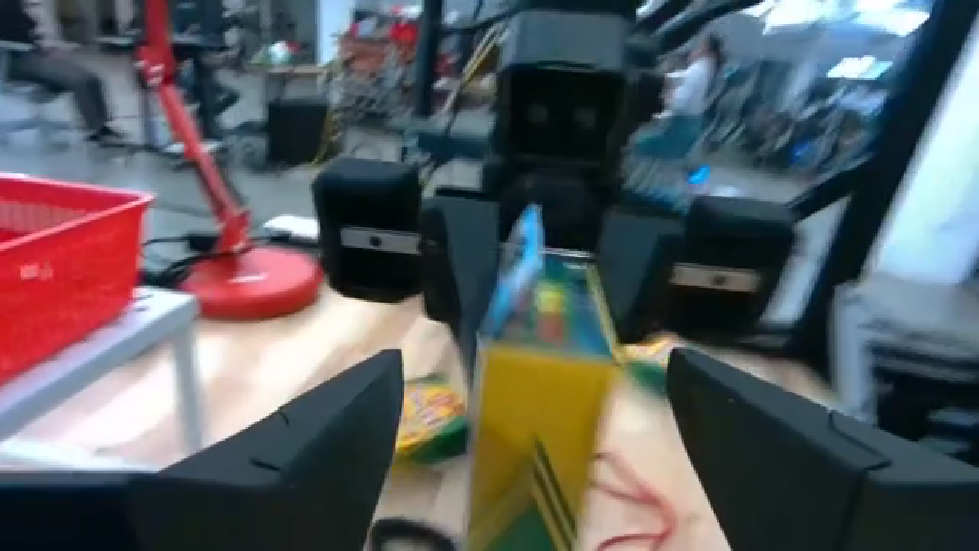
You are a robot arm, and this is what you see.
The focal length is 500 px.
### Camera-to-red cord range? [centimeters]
Roughly 36.4 cm.

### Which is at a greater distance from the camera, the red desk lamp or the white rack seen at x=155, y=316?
The red desk lamp.

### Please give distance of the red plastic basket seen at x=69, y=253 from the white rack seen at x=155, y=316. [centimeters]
Roughly 5.6 cm.

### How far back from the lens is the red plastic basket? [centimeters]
Roughly 20.6 cm.

